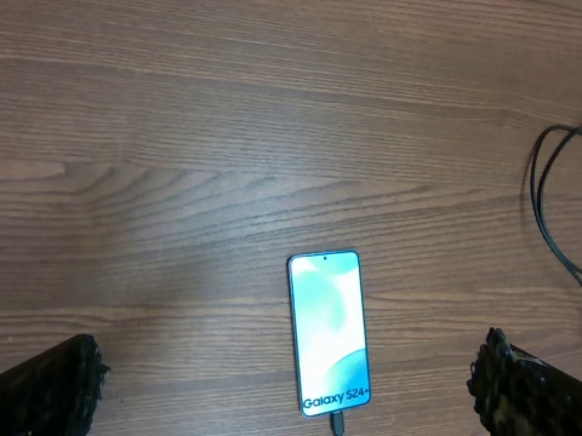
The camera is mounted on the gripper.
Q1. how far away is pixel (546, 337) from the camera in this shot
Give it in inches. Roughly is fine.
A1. The z-distance from the camera to pixel (546, 337) is 19 inches.

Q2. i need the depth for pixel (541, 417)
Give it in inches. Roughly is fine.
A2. Measured from the camera, pixel (541, 417) is 3 inches away.

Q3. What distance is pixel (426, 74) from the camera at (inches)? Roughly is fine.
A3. The camera sees pixel (426, 74) at a depth of 18 inches.

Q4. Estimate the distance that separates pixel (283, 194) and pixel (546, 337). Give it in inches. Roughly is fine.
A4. The vector from pixel (283, 194) to pixel (546, 337) has a length of 15 inches.

